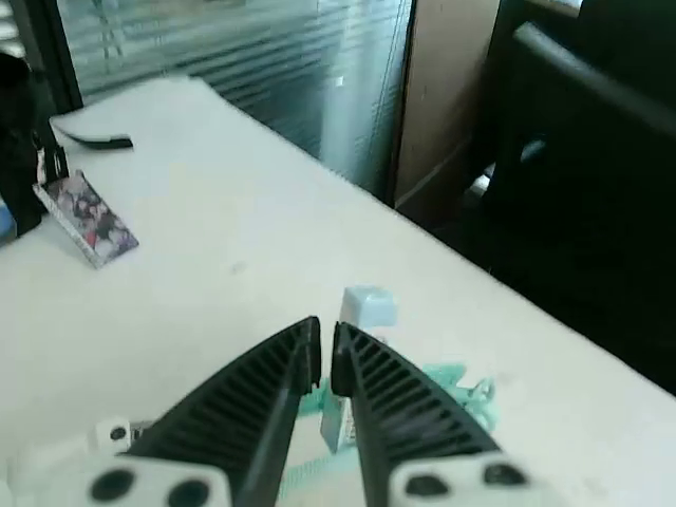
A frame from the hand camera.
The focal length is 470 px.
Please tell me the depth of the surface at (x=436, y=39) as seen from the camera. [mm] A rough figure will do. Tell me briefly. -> Roughly 1298 mm from the viewpoint.
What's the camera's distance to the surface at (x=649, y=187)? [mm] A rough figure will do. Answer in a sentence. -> Its depth is about 540 mm.
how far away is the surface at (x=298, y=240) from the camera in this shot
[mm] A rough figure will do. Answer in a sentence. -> The camera is 556 mm from the surface at (x=298, y=240).
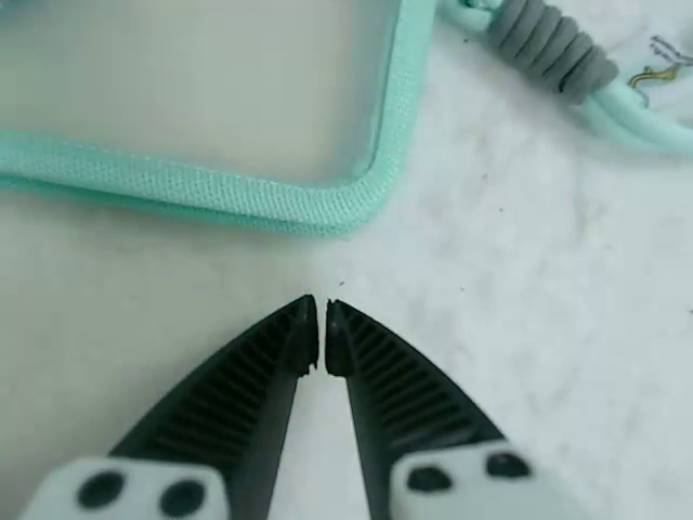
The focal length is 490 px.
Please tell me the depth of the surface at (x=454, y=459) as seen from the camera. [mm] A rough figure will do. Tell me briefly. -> Roughly 82 mm from the viewpoint.
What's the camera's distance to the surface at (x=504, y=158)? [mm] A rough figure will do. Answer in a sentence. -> Its depth is about 191 mm.
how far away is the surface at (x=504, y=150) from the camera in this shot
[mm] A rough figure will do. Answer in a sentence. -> The camera is 191 mm from the surface at (x=504, y=150).
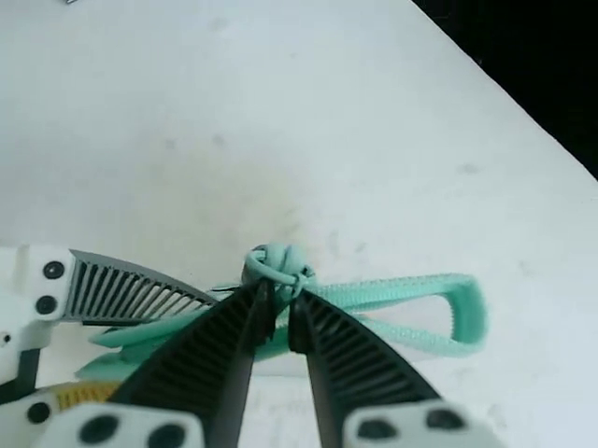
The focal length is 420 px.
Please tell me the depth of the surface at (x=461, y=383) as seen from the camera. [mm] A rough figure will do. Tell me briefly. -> Roughly 358 mm from the viewpoint.
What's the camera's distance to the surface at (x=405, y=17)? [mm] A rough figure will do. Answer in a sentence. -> Its depth is about 475 mm.
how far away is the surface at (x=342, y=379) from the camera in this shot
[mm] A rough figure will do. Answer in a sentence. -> The camera is 94 mm from the surface at (x=342, y=379).
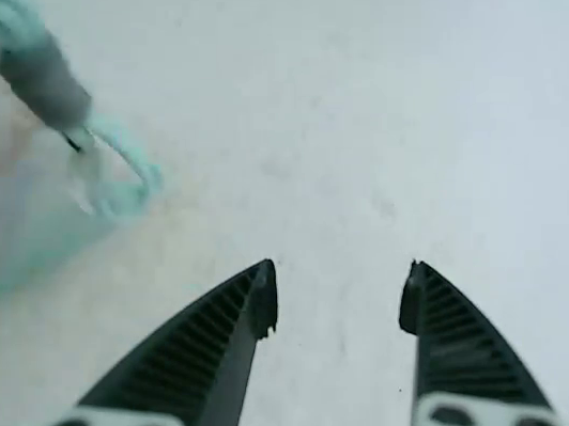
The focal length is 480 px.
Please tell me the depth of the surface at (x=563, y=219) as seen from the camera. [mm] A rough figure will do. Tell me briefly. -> Roughly 374 mm from the viewpoint.
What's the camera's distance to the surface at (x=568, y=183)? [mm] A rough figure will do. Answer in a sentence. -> Its depth is about 385 mm.
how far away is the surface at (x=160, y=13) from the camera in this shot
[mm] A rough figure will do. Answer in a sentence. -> The camera is 393 mm from the surface at (x=160, y=13).
